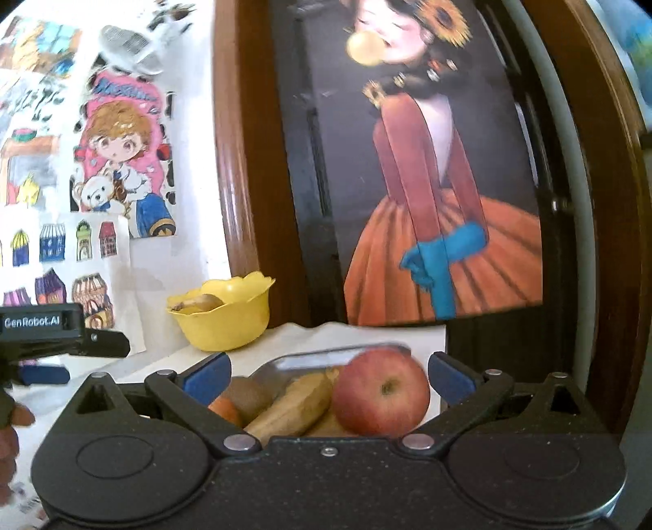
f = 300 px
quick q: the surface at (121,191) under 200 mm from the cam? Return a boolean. false
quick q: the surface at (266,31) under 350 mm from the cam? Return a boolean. false
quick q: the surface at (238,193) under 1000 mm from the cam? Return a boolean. true
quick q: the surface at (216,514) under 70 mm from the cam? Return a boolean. true
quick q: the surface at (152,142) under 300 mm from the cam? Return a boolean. false
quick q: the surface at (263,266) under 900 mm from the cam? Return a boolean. true
